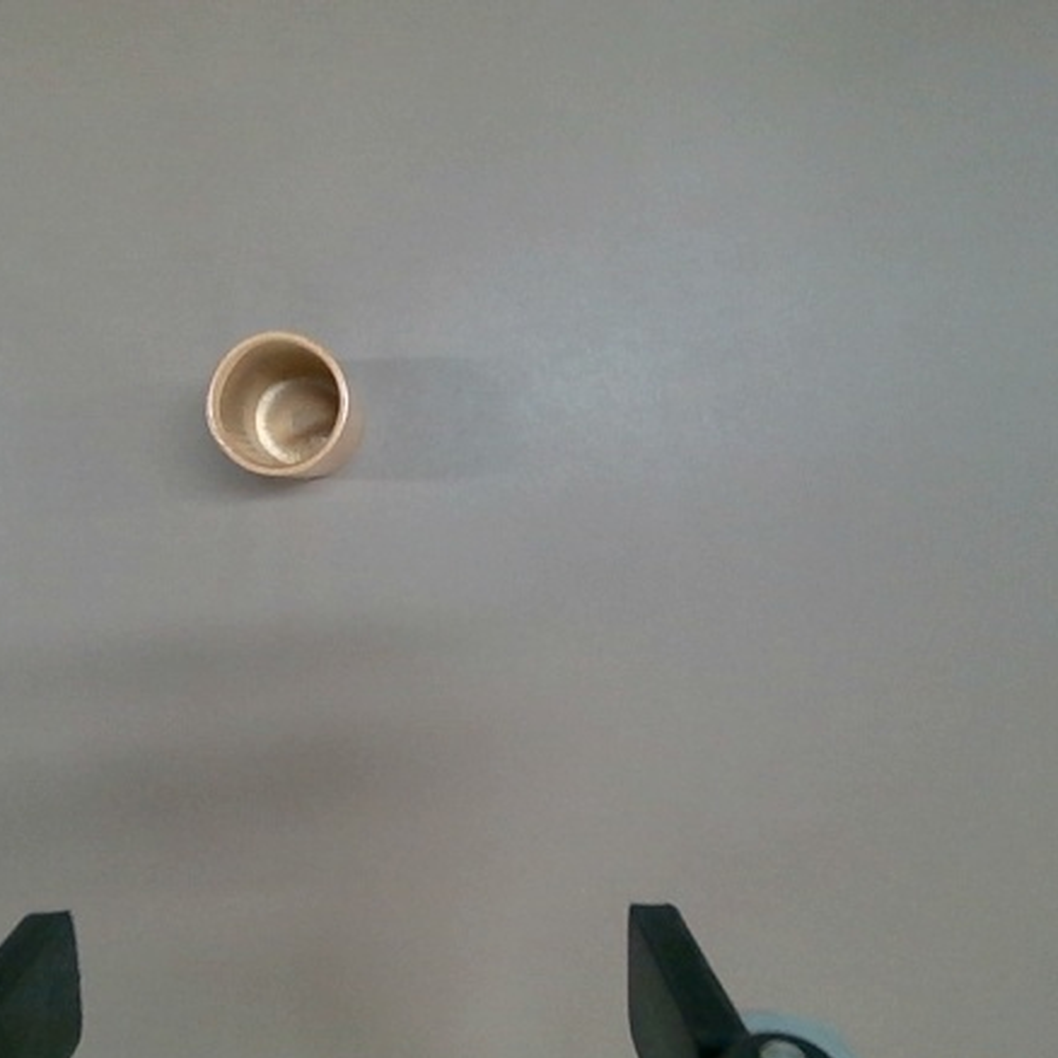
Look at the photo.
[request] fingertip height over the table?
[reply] I'd estimate 50.6 centimeters.
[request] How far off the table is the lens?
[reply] The camera is at 66.2 centimeters.
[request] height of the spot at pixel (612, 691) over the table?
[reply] Its height is 0.0 centimeters.
